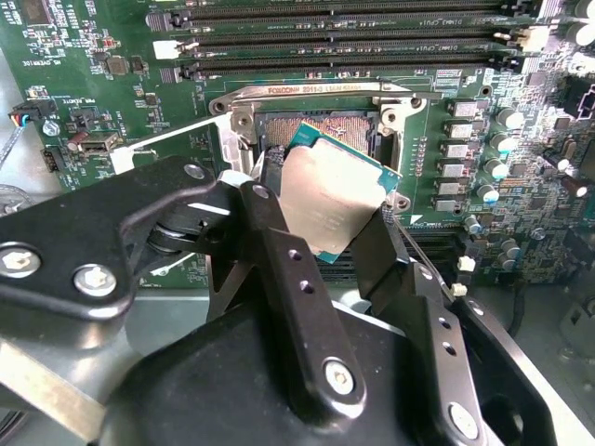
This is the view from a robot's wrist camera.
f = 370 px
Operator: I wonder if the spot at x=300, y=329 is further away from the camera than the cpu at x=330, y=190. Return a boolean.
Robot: false
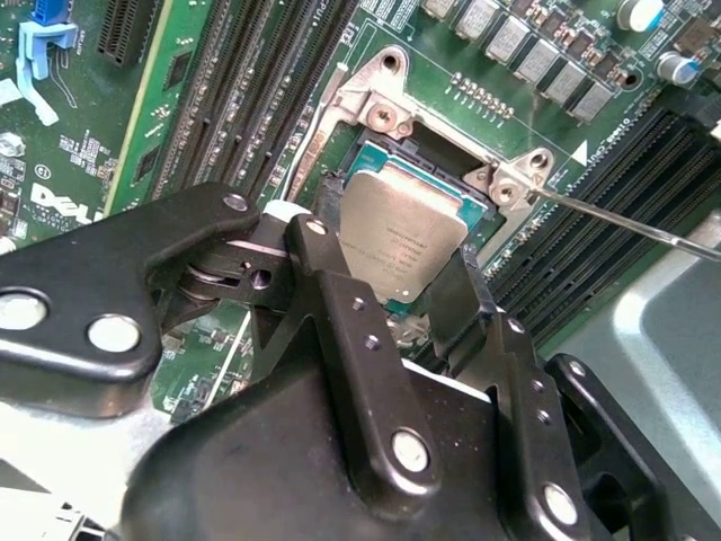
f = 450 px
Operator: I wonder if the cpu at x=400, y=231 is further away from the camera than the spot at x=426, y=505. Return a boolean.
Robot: true
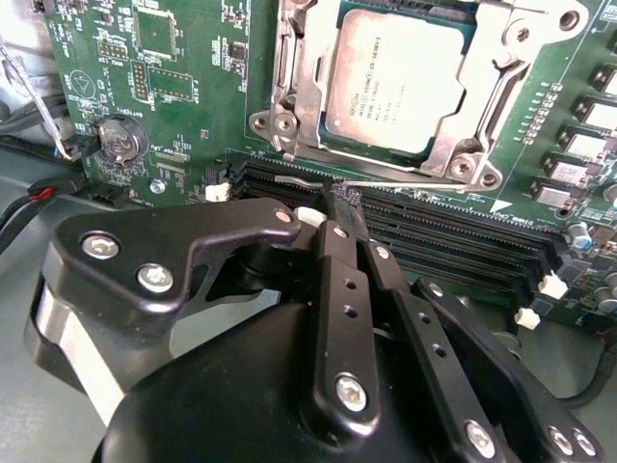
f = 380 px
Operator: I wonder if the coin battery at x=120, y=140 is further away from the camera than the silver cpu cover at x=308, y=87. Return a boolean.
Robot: true
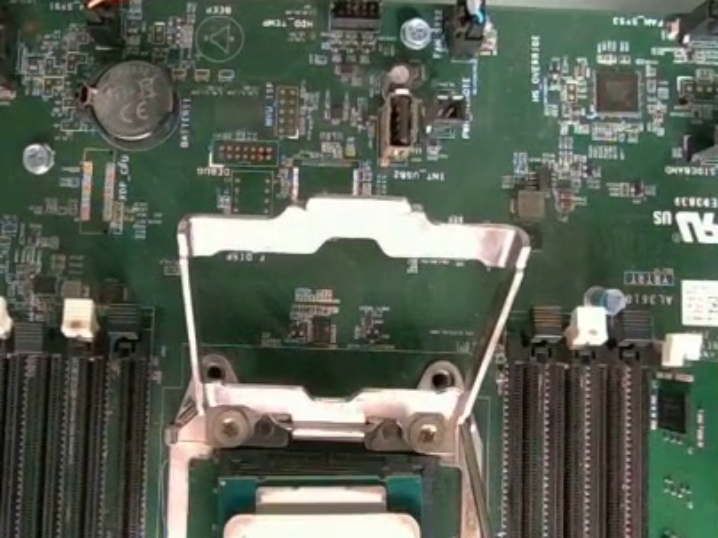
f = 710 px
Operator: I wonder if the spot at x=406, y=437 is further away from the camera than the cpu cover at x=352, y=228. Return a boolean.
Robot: true
